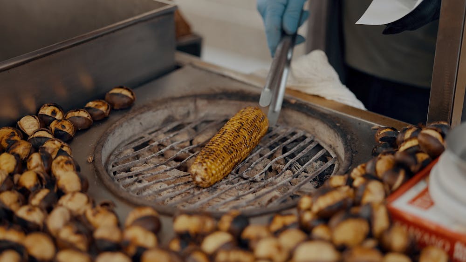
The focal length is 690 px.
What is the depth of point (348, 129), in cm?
97.9
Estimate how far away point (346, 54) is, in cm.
134.1
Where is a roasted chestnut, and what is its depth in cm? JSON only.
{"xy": [332, 200], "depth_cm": 73.9}
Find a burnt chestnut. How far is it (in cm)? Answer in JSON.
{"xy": [348, 229], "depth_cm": 70.0}
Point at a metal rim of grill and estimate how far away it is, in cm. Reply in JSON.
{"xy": [171, 157], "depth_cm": 95.6}
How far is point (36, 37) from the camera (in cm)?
126.4
